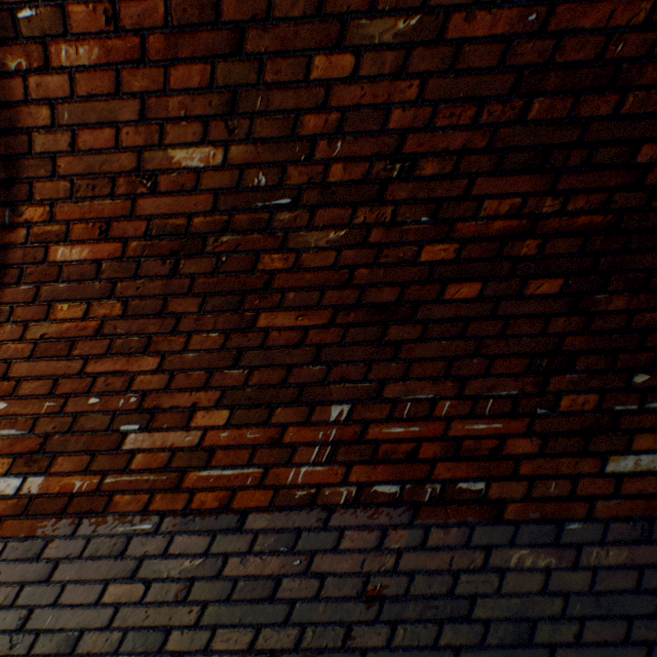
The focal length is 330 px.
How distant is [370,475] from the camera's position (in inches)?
53.9

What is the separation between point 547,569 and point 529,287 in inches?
44.1

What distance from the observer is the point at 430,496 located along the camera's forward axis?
1.35 m

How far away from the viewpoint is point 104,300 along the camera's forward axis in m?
1.47

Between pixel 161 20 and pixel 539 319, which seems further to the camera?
pixel 539 319

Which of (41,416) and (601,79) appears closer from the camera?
(601,79)

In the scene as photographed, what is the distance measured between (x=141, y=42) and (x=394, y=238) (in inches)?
45.4

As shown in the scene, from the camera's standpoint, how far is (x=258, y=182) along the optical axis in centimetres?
135

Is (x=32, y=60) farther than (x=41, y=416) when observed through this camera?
No

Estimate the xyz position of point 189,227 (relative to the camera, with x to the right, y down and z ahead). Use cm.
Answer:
(-59, -43, 140)

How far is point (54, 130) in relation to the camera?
4.20 feet

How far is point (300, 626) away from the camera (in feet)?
4.15

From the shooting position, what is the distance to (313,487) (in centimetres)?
137

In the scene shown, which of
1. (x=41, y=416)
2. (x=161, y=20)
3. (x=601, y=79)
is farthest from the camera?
(x=41, y=416)

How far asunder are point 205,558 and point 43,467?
813 mm

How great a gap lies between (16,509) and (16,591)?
1.02 ft

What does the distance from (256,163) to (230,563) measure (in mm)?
1613

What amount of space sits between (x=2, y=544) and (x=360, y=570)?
1490 mm

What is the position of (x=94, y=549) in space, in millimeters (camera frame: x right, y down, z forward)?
(-962, 911, 1353)

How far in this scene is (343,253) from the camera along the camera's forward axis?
4.66 ft

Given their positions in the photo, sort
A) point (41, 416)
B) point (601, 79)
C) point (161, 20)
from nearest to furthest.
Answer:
1. point (161, 20)
2. point (601, 79)
3. point (41, 416)

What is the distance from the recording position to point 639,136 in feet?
4.20

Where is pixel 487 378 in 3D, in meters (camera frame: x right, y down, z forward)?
(0.68, 0.21, 1.41)
